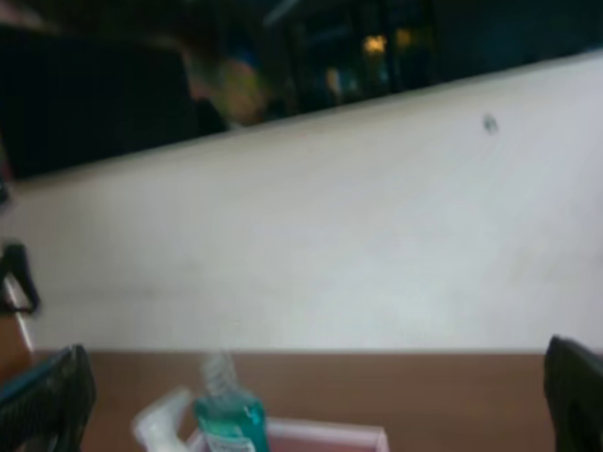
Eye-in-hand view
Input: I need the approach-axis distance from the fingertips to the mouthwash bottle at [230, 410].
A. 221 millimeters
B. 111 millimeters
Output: A.
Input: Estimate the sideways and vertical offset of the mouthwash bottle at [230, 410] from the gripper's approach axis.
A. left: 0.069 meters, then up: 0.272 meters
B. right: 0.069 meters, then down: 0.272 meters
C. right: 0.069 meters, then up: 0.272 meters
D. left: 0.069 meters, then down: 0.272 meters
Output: D.
